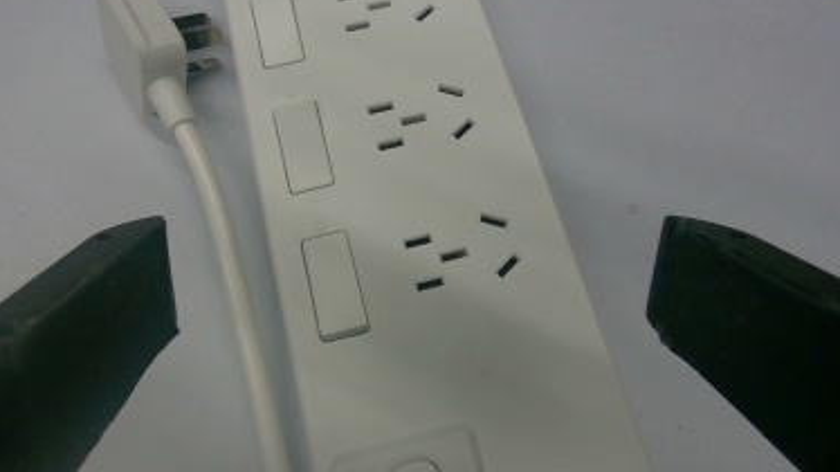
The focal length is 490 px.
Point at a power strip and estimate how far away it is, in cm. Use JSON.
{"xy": [457, 380], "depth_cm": 13.0}
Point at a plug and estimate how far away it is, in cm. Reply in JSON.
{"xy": [151, 41], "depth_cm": 15.2}
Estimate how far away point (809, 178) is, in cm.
17.1
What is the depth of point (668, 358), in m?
0.155
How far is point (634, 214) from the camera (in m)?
0.168
